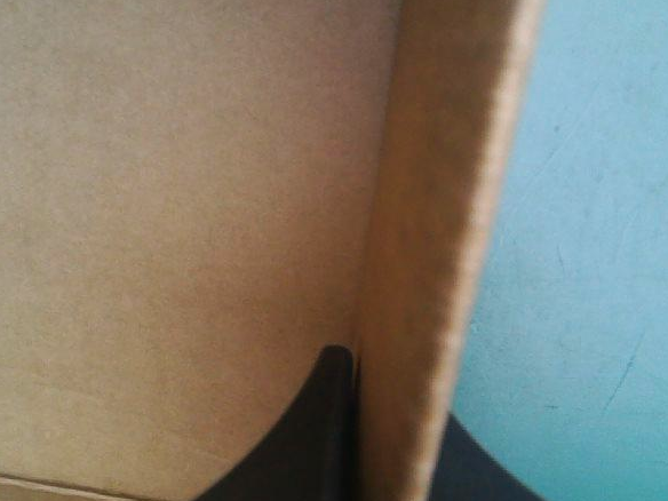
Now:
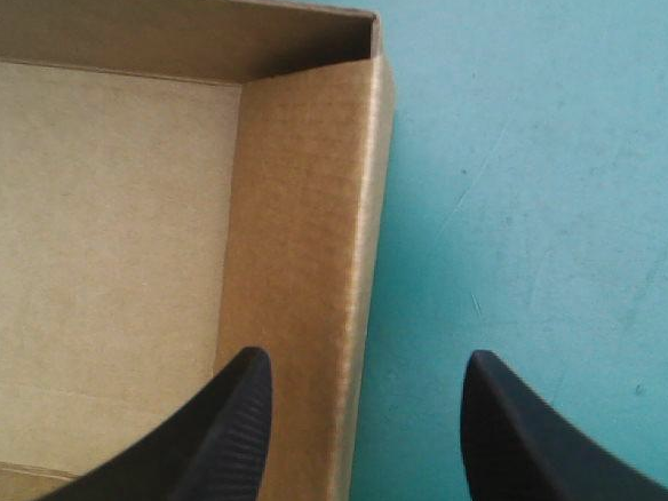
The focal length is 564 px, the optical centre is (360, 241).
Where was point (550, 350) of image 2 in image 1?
[633, 306]
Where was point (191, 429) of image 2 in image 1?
on the gripper
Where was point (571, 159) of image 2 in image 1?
[662, 120]
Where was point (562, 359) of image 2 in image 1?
[643, 315]
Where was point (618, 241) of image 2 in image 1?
out of view
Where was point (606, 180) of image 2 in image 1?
out of view
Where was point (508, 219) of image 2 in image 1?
[598, 176]
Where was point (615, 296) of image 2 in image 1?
out of view
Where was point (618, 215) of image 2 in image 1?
out of view
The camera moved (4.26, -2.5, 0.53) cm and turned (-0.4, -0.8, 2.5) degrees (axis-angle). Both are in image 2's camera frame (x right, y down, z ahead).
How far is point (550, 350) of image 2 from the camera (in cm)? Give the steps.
Same point in image 1: (633, 306)
Lens distortion: small
With the camera's turn undone = (633, 306) rotated by (0.4, 0.8, -2.5) degrees = (645, 290)
Parallax in x = 645 - 550 = 95 px
Pixels from centre = 645 - 360 = 285 px
Depth = (focal length * move right - pixels from centre * move ahead) / parallax = (564 * 4.26 - 285 * 0.53) / 95 = (2402.64 - 151.05) / 95 = 2251.59 / 95 = 23.7 cm
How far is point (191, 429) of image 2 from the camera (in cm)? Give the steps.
Same point in image 1: it moves with the camera, so can't triangulate
Depth ≈ 8.5 cm
